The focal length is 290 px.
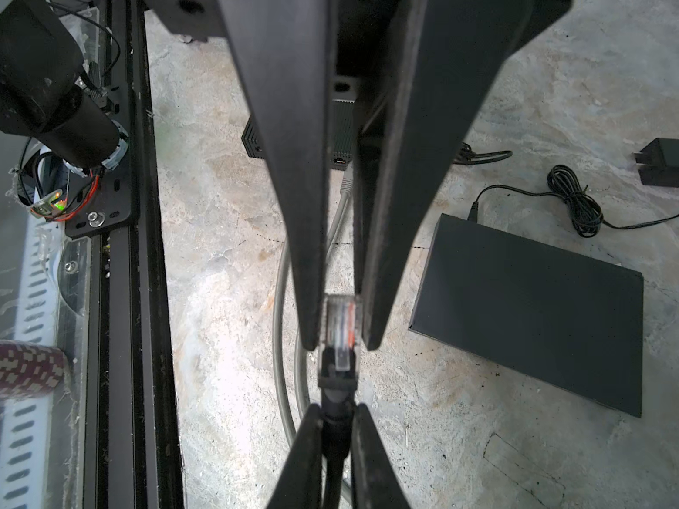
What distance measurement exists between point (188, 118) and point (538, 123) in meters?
0.404

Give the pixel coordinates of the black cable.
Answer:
(337, 428)

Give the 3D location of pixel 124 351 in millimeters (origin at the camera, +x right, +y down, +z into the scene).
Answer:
(-193, 81, 261)

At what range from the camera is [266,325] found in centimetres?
26.3

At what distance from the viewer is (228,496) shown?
22.0cm

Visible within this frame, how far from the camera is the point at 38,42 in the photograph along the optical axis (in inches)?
9.01

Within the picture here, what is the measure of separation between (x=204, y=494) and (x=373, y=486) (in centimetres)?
22.8

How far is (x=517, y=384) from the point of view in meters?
0.236

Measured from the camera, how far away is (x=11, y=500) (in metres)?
0.224

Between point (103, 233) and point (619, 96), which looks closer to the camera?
point (103, 233)

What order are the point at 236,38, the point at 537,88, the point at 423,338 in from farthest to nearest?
1. the point at 537,88
2. the point at 423,338
3. the point at 236,38

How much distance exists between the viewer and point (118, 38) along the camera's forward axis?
0.419m

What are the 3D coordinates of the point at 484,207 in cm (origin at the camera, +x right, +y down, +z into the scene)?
(14.3, -4.4, 29.2)

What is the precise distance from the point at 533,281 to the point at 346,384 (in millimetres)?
219

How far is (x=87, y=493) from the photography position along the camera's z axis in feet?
0.736

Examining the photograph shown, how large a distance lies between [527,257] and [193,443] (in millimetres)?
304

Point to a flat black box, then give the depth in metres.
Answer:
[528,315], 0.229 metres

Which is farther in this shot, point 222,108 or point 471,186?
point 222,108

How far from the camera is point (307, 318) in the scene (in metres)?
0.074
